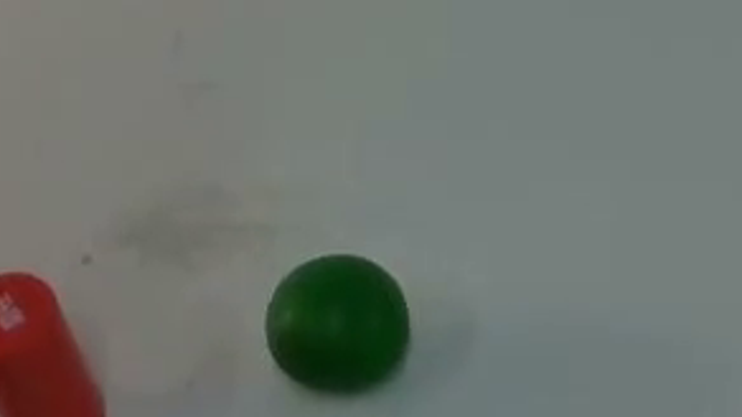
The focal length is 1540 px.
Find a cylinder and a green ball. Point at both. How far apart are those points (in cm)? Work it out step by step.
Cylinder: at (26, 364), depth ~ 43.3 cm
Green ball: at (336, 321), depth ~ 46.6 cm
Gap in the image plane ~ 8.2 cm
Depth gap = 46.6 - 43.3 = 3.3 cm
Total distance = sqrt(gap in the image plane**2 + depth gap**2) = sqrt(8.2**2 + 3.3**2) = 8.8 cm
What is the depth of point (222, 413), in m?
0.486
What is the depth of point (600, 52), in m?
0.591
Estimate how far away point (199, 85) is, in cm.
57.4
